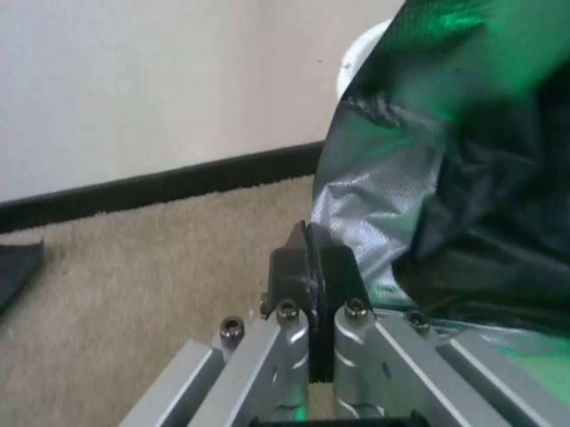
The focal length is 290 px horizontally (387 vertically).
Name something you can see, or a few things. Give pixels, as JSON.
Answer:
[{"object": "trash bag", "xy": [452, 196]}]

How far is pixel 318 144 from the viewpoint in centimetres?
57.5

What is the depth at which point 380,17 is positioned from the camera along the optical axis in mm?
461
